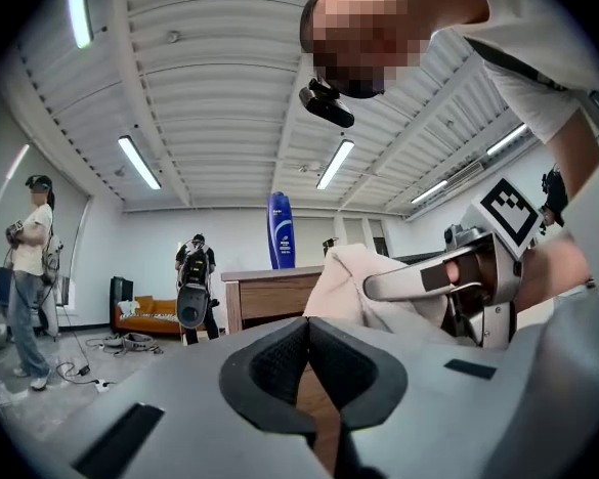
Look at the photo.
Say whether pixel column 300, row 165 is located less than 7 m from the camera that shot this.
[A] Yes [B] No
[A]
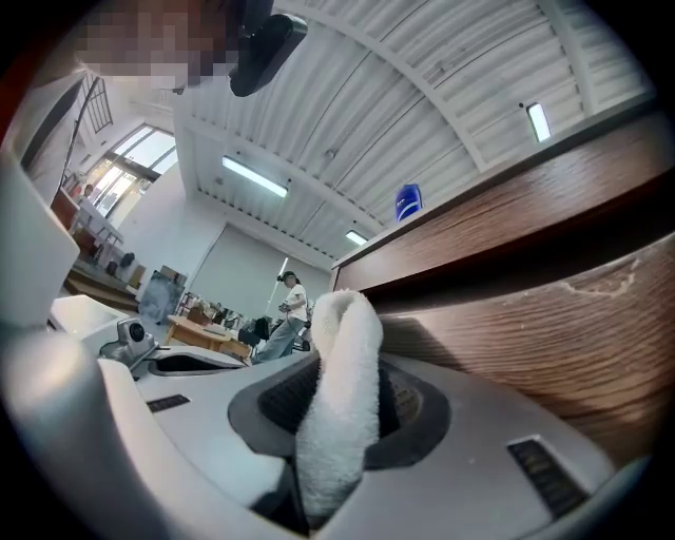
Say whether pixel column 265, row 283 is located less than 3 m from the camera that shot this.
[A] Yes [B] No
[B]
